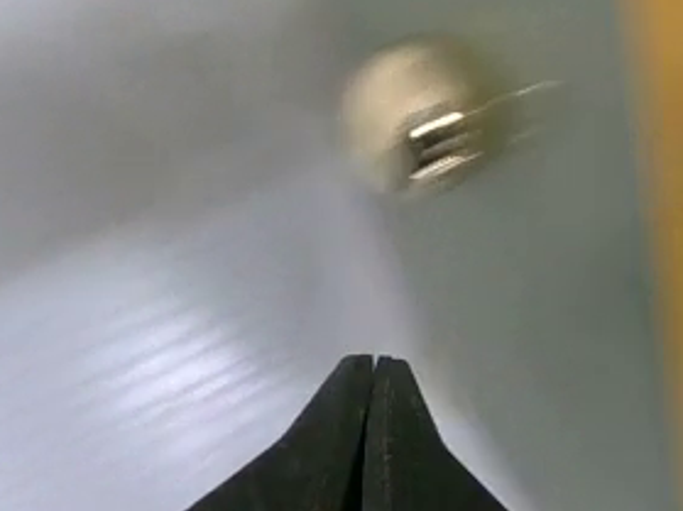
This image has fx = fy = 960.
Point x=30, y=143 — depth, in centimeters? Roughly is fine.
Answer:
About 17 cm from the camera.
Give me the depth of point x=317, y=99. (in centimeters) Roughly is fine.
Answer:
Roughly 20 cm from the viewpoint.
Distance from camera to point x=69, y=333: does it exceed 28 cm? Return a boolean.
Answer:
False
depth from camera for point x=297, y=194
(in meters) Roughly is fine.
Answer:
It's roughly 0.20 m from the lens.
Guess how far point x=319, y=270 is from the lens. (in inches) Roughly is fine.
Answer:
8 in, roughly.
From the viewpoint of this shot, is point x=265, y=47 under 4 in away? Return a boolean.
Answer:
False
